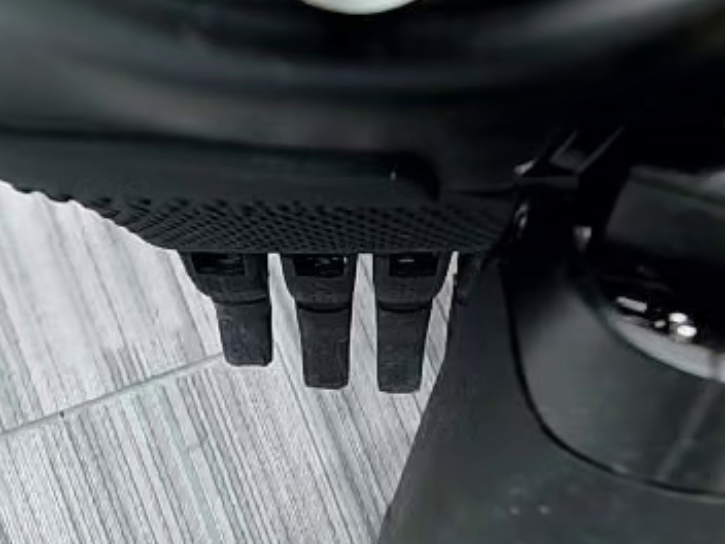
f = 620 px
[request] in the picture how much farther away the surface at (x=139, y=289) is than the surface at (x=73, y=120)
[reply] 0.623 m
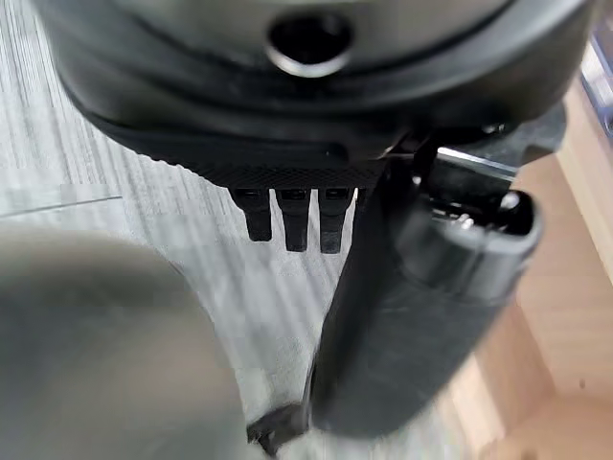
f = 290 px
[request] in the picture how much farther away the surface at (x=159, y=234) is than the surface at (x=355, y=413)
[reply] 0.474 m
